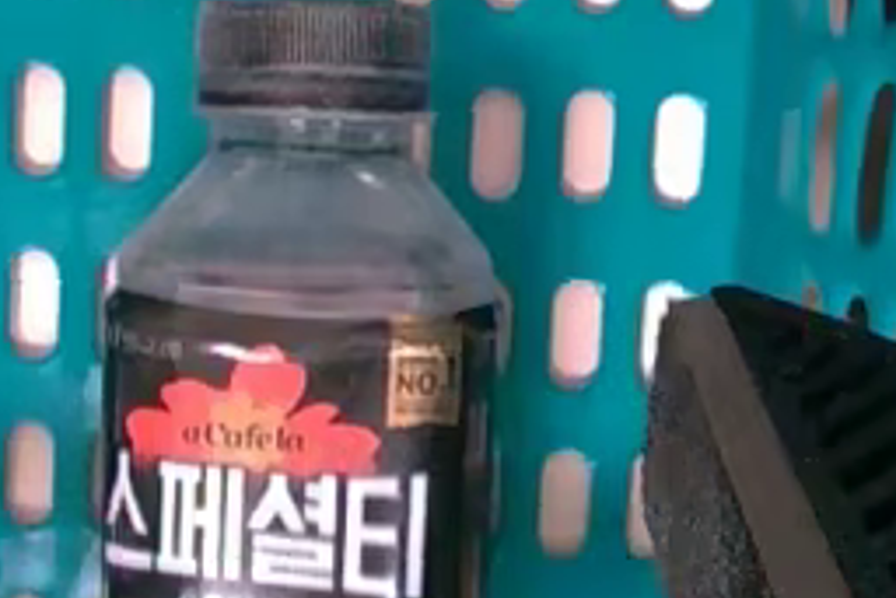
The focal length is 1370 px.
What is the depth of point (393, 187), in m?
0.221
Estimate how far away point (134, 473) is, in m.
0.214
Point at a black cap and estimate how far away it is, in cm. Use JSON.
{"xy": [351, 57], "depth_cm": 21.6}
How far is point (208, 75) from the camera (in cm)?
22.6
